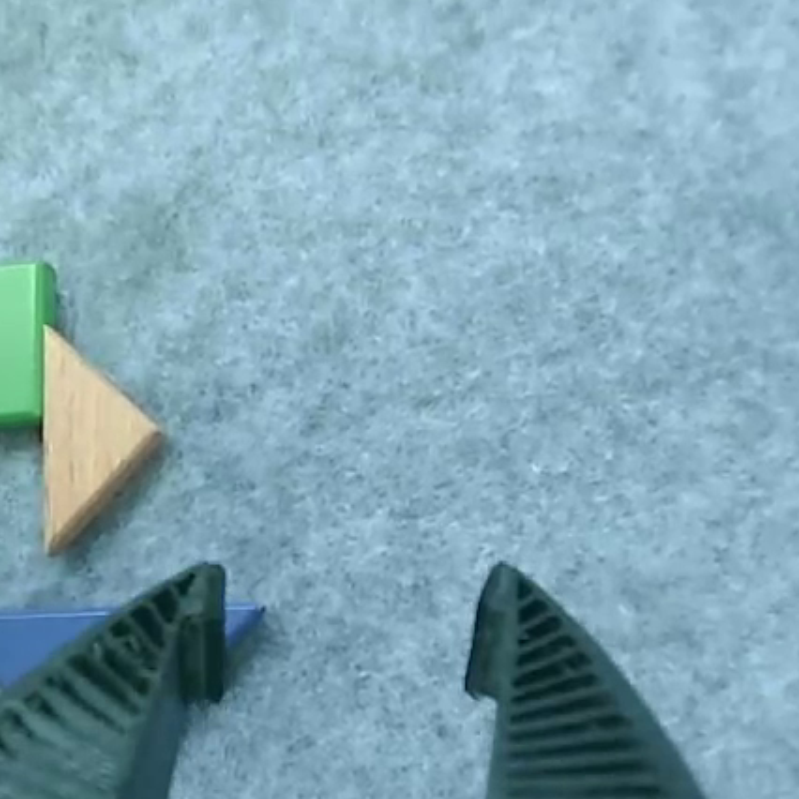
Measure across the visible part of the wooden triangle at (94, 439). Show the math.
Real size ≈ 2.5 cm
Opposite edges: (44, 439), (162, 439)
Size in the image = 162 - 44 = 118 px
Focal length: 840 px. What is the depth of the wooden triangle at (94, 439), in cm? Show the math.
Distance from the camera = focal length * real size / size in the image = 840 * 2.5 / 118 = 17.8 cm
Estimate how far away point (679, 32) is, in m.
0.176
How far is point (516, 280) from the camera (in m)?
0.174
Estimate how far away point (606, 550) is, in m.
0.164
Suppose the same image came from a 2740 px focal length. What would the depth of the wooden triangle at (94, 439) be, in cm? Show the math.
Distance from the camera = focal length * real size / size in the image = 2740 * 2.5 / 118 = 58.1 cm
